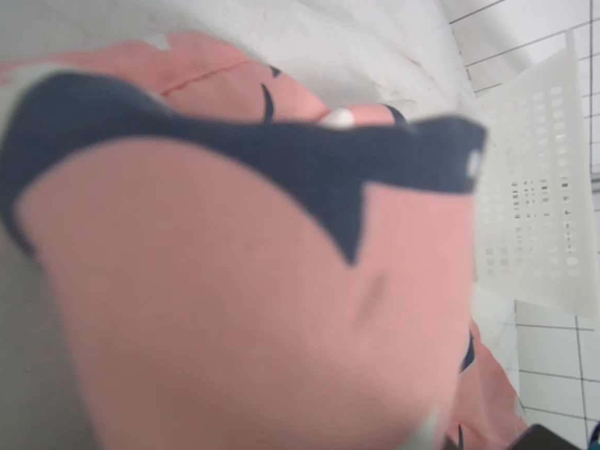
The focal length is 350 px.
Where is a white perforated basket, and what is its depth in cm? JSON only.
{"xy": [537, 262], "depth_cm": 34.5}
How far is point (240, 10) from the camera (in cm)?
12.9
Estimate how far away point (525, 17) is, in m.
0.408
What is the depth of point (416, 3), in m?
0.325
